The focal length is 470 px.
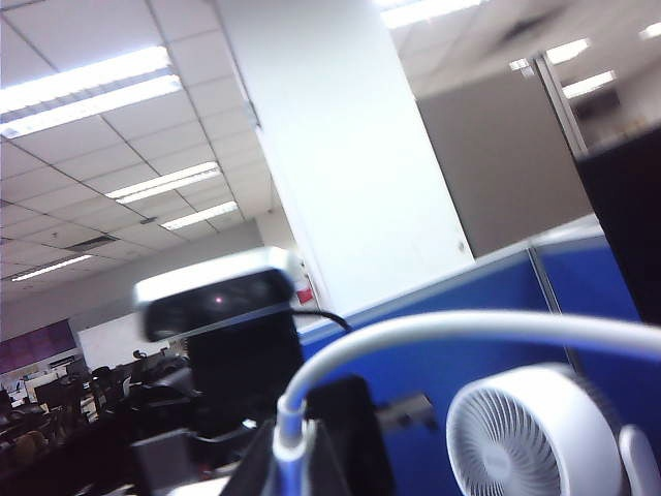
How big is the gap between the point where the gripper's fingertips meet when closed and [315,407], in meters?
0.124

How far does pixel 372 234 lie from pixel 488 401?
1409 mm

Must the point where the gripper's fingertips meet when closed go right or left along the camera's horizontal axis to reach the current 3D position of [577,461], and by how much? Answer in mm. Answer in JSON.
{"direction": "right", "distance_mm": 281}

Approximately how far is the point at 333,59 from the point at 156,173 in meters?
2.776

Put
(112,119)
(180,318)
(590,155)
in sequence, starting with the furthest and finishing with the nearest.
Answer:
(112,119), (590,155), (180,318)

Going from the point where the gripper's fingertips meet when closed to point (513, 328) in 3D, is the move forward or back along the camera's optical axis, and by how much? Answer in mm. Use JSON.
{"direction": "back", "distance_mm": 19}

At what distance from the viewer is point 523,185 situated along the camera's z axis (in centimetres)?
210.8

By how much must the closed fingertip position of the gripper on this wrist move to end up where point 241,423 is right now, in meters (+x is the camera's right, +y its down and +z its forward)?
(-0.039, 0.051, 0.140)

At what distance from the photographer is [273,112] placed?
2081 mm

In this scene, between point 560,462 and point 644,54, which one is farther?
point 644,54

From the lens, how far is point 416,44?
387.9 centimetres

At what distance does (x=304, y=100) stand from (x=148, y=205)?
343.0cm

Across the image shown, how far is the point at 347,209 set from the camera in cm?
201.4

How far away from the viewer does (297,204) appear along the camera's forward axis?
200.7 centimetres

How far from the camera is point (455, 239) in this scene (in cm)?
202.3

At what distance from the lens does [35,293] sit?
5.381m

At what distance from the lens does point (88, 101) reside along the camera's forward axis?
119.53 inches

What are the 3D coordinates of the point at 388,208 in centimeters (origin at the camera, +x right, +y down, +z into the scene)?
(22.7, -16.5, 202.5)

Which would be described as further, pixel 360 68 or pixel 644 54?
pixel 644 54

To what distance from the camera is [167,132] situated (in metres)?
3.773

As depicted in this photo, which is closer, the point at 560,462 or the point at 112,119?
the point at 560,462

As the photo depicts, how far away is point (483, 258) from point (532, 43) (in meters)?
4.532

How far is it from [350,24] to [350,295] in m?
1.251

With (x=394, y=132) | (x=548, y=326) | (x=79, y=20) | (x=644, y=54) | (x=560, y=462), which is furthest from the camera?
(x=644, y=54)

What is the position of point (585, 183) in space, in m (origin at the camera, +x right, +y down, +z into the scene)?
(0.216, -0.055, 0.410)

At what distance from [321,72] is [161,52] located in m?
1.302

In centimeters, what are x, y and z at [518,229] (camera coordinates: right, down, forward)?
(80.3, -7.3, 207.2)
